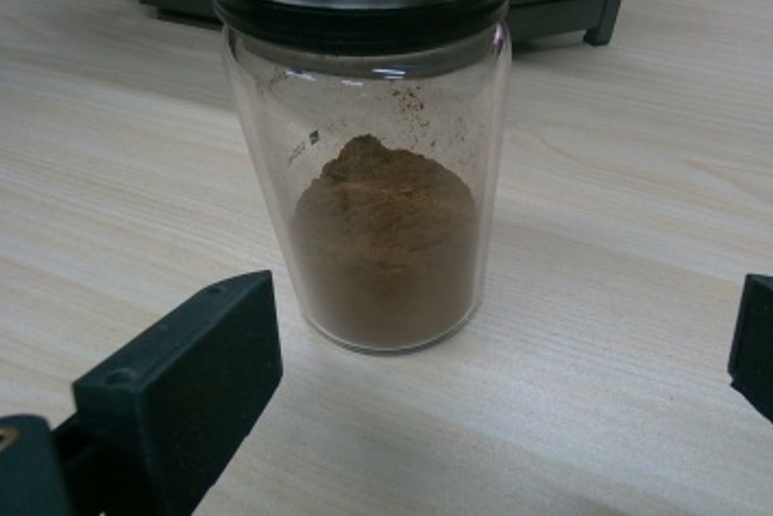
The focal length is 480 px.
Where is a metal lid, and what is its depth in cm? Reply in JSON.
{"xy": [329, 22], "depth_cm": 10.3}
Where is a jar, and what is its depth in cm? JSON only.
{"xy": [369, 72], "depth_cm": 10.9}
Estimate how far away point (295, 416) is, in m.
0.16
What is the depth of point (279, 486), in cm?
14.8
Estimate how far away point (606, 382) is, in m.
0.18
